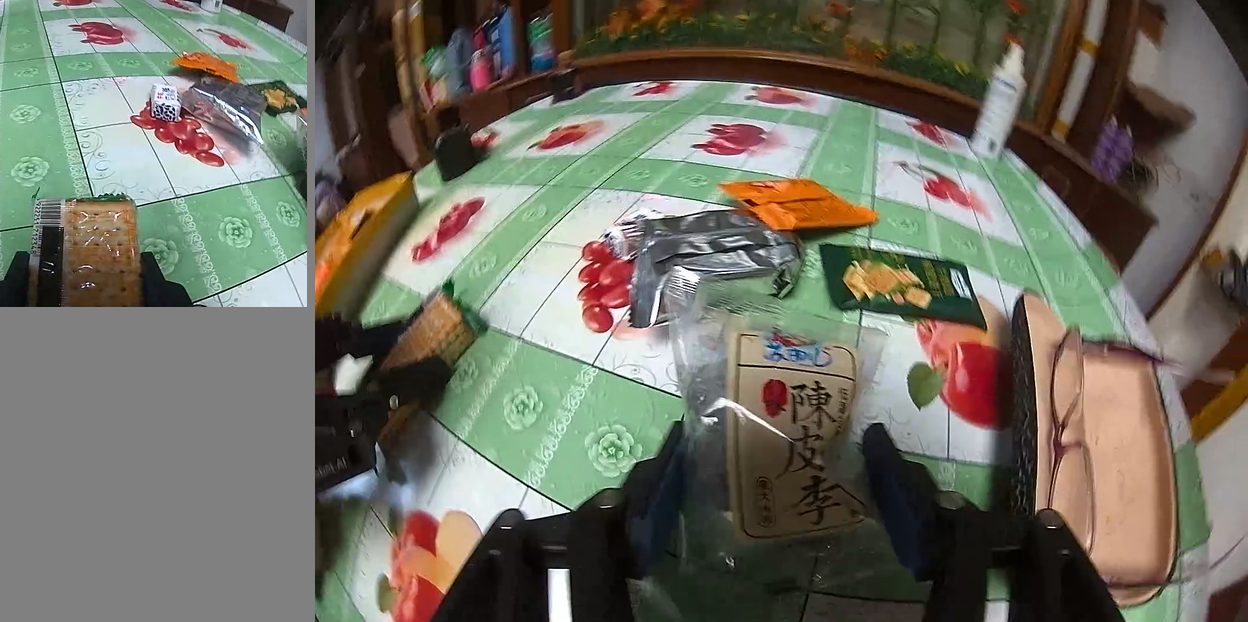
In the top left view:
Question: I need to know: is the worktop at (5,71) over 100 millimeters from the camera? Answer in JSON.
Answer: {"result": true}

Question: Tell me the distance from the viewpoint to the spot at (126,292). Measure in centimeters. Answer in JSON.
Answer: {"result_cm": 9.7}

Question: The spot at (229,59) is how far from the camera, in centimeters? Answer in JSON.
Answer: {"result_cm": 34.2}

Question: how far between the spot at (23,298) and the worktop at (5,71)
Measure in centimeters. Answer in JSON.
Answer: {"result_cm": 22.1}

